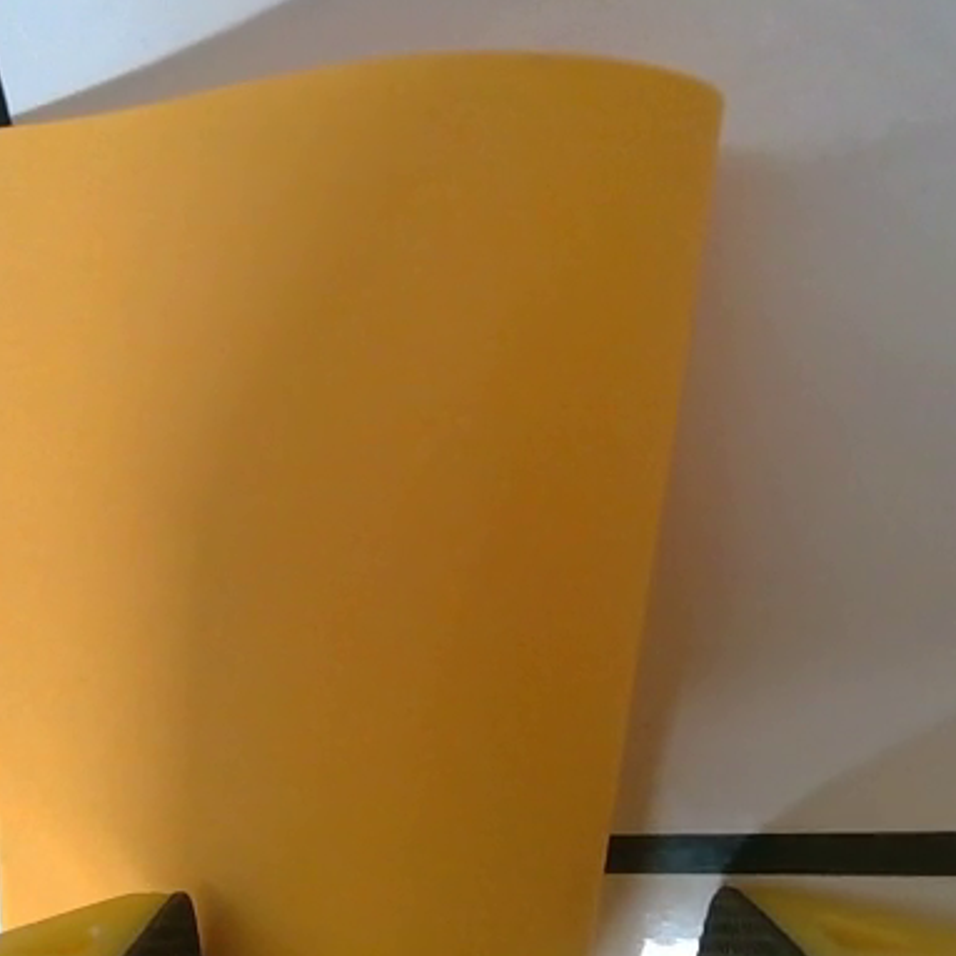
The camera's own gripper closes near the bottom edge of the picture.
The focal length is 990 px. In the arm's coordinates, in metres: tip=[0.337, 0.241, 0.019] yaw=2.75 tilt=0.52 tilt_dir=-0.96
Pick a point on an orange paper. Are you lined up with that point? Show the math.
Orange paper: pixel (328, 340)
Spot straight below the gripper: (472, 921)
Gap right in the image ≈ -0.012 m
Gap up in the image ≈ 0.056 m
Image right, in the arm's axes = (cos(yaw), sin(yaw)) = (cos(2.75), sin(2.75)) = (-0.924, 0.382)
Image up, in the arm's axes = (-sin(yaw), cos(yaw)) = (-0.382, -0.924)
Move = gap right × image right + gap up × image up = -0.012 × (-0.924, 0.382) + 0.056 × (-0.382, -0.924) = (-0.010, -0.056) m
Target = tip + move = (0.337, 0.241) + (-0.010, -0.056) = (0.327, 0.185) m
Length of the move = √((-0.010)² + (-0.056)²) = 0.057 m
Lined up (within 0.02 m)? 0.057 ≥ 0.02, so no
